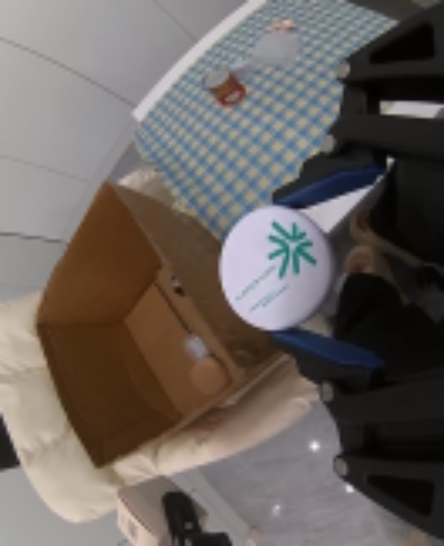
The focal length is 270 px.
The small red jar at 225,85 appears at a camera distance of 36.4 centimetres.
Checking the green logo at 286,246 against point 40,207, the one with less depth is the green logo at 286,246.
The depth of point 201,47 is 46.5 centimetres.
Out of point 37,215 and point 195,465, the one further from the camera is point 37,215.
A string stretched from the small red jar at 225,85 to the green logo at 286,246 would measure 39.3 centimetres.
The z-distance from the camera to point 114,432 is 34.6 centimetres.
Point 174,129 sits 47.7 centimetres from the camera.
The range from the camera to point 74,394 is 34.6 centimetres.
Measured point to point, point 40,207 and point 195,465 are 136.7 centimetres apart.
